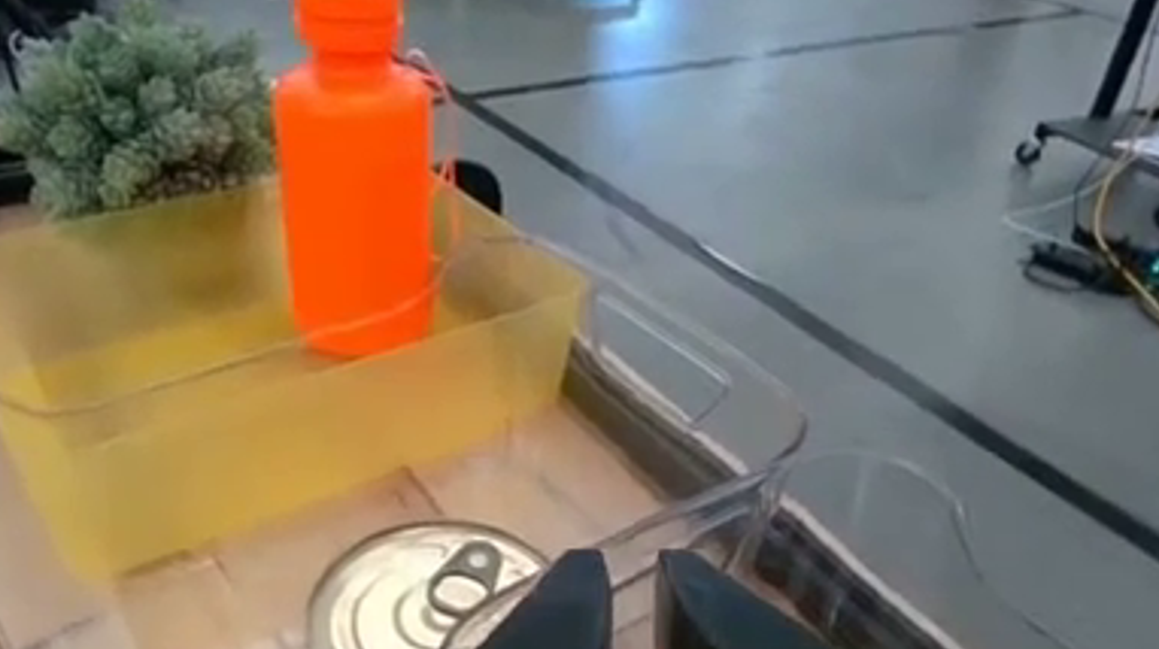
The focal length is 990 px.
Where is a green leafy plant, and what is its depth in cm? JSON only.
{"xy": [135, 122], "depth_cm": 48.5}
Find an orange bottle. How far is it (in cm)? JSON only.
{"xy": [350, 98], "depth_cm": 43.9}
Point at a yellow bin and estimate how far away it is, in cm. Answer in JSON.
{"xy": [189, 429], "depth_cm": 36.3}
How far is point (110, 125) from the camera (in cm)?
48.1
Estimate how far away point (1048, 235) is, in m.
2.783
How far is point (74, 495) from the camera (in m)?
0.351
